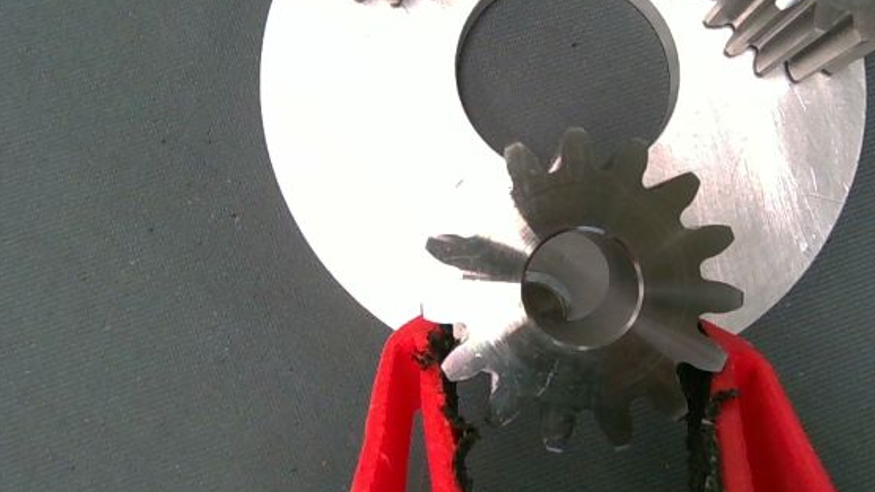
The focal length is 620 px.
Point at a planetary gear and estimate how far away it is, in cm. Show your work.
Pixel: (595, 332)
Edges: (489, 407), (686, 173)
Size in the image = sqrt((686 - 489)^2 + (407 - 173)^2) = 306 px
Actual size ≈ 4.1 cm
Distance from the camera = focal length * actual size / size in the image = 620 * 4.1 / 306 = 8.3 cm
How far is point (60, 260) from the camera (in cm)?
13.1
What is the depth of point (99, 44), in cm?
13.8
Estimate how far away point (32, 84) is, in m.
0.136
